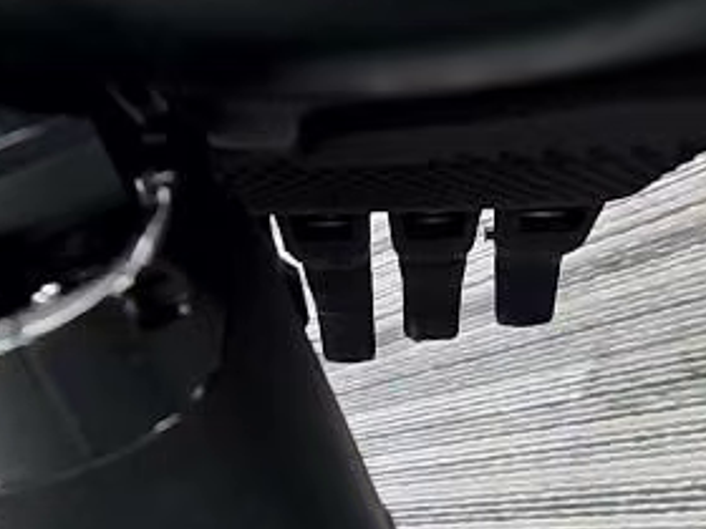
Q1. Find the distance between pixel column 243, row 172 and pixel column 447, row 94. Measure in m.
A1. Around 0.020 metres, point to point.

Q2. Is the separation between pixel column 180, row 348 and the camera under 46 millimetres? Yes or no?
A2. no

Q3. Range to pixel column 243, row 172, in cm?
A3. Estimated at 6.8 centimetres.

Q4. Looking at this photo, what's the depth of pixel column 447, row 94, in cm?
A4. Pixel column 447, row 94 sits about 5.6 centimetres away.

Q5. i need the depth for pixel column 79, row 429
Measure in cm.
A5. Close to 6.0 centimetres.

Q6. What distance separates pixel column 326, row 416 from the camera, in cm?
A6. Close to 7.5 centimetres.

